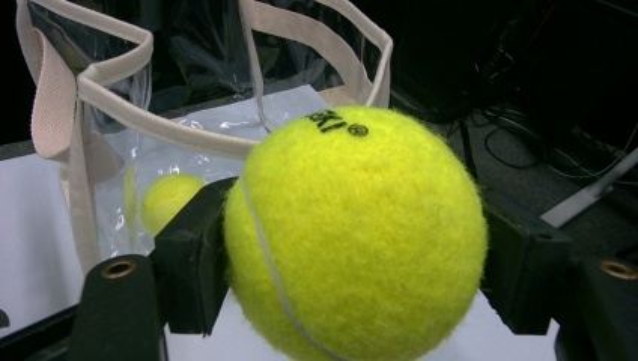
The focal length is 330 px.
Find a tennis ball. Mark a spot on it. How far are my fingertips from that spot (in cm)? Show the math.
Where the fingertips would meet: at (344, 199), depth ≈ 11.2 cm
Tennis ball: at (354, 233), depth ≈ 6.1 cm
Ahead = object depth − fingertip depth = 6.1 − 11.2 = -5.1 cm
Right of the fingertips ≈ -0.2 cm
Down from the fingertips ≈ 0.3 cm
Distance = √(ahead² + right² + down²) = √((-5.1)² + (-0.2)² + 0.3²) = 5.1 cm
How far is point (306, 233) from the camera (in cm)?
6.2
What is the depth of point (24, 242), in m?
0.30
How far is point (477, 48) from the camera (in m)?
1.40
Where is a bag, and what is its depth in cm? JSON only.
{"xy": [97, 91], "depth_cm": 13.3}
